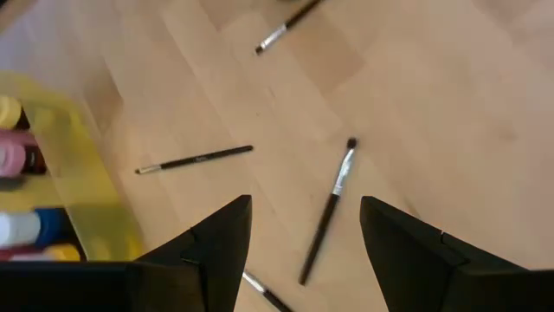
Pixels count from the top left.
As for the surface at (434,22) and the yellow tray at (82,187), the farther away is the yellow tray at (82,187).
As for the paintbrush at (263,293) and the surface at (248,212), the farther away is the paintbrush at (263,293).
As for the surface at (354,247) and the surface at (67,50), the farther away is the surface at (67,50).
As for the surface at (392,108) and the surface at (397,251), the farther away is the surface at (392,108).
